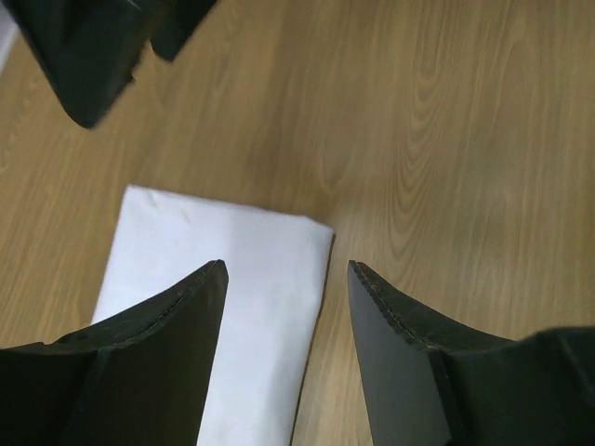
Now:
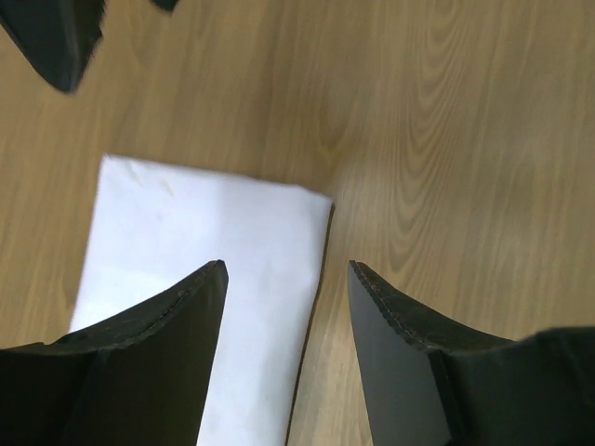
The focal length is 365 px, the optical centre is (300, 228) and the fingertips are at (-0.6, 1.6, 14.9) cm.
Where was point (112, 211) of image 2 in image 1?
[132, 235]
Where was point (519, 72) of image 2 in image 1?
[491, 126]
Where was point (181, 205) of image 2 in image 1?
[197, 232]
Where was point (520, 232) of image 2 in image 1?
[495, 260]
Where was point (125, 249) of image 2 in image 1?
[142, 270]
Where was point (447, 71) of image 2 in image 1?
[432, 122]
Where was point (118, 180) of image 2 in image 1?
[139, 207]
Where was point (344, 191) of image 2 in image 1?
[344, 223]
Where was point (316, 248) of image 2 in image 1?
[319, 272]
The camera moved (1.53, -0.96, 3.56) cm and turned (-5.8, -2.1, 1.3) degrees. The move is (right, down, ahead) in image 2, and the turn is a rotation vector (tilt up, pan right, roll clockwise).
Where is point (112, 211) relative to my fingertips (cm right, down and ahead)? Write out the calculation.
Same point in image 1: (132, 235)
Lens distortion: small
Corrected for the turn = (132, 235) rotated by (5.8, 2.1, -1.3) degrees = (147, 202)
Disparity in x = 147 − 112 = 35 px
Pixels from centre = 147 − 300 = -153 px
Depth = (focal length × move right − pixels from centre × move ahead) / disparity = (365 × 1.53 − (-153) × 3.56) / 35 = (558.45 − (-544.68)) / 35 = 1103.13 / 35 = 31.5 cm
Right of the camera = (x − centre x) × depth / focal length = (112 − 300) × 31.5 / 365 = -16.2 cm
Down from the camera = (y − centre y) × depth / focal length = (211 − 228) × 31.5 / 365 = -1.5 cm
Offset = (right, down, depth) − fingertips = (-16.2, -1.5, 31.5) − (-0.6, 1.6, 14.9) = (-15.6, -3.1, 16.6) cm
Between the fingers? no
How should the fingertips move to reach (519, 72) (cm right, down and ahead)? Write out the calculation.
Same point in image 1: (491, 126)
Lens distortion: small
Corrected for the turn = (491, 126) rotated by (5.8, 2.1, -1.3) degrees = (513, 77)
Disparity in x = 513 − 519 = -6 px, too small to triangulate
Depth ≈ 26.5 cm
Right of the camera ≈ 16.1 cm
Down from the camera ≈ -11.4 cm
Offset = (right, down, depth) − fingertips = (16.1, -11.4, 26.5) − (-0.6, 1.6, 14.9) = (16.7, -13.0, 11.6) cm
Between the fingers? no
